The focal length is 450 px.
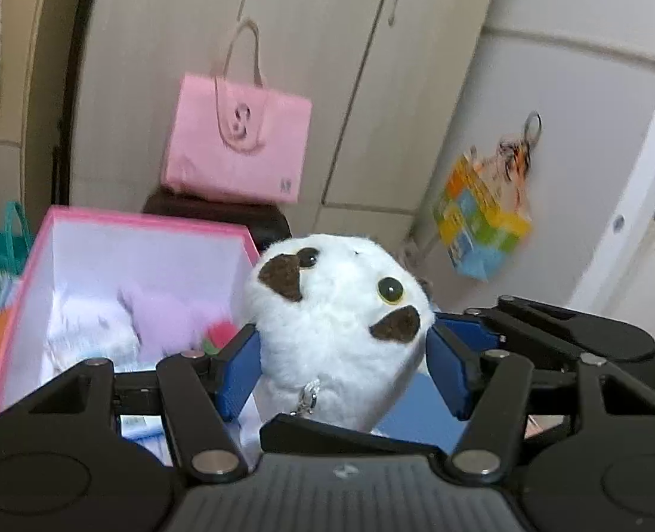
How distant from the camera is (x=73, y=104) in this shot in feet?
3.097

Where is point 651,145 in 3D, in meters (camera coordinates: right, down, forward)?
(0.653, -0.229, 0.701)

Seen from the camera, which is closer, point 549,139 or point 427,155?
point 549,139

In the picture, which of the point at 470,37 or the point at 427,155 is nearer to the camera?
the point at 470,37

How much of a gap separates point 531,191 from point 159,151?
918 millimetres

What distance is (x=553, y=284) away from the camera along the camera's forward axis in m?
0.909

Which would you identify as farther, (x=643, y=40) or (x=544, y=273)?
(x=544, y=273)

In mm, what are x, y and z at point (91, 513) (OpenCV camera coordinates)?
(-32, 34, 47)

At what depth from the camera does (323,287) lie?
148 millimetres

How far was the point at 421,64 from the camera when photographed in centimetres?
114.4

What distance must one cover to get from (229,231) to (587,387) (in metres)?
0.395

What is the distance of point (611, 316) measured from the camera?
899 millimetres

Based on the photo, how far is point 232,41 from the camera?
3.082 ft

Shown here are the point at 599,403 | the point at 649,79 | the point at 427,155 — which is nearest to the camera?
the point at 599,403

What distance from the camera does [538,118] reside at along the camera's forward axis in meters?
0.981

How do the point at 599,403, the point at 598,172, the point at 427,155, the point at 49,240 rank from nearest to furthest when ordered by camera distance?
the point at 599,403, the point at 49,240, the point at 598,172, the point at 427,155

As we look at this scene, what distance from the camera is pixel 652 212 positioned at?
788 mm

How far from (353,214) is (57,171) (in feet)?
2.983

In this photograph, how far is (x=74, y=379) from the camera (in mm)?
89

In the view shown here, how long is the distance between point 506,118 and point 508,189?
0.228m

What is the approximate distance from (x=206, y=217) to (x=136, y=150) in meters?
0.265

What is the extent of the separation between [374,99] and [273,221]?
44.7 centimetres

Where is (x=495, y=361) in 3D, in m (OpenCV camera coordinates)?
(0.042, 0.024, 0.104)
